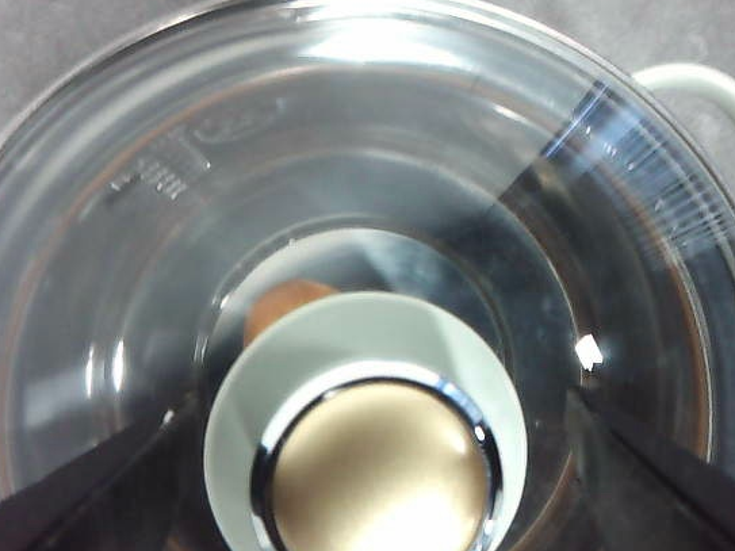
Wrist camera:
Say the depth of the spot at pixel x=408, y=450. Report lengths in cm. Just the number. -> 11.2
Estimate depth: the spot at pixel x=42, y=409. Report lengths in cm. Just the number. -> 19.4
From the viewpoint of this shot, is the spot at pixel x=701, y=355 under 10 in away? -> yes
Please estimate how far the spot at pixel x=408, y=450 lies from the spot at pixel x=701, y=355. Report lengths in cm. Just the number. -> 12.1
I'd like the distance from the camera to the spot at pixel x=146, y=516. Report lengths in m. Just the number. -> 0.104
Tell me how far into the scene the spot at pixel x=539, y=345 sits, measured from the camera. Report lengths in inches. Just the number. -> 10.3
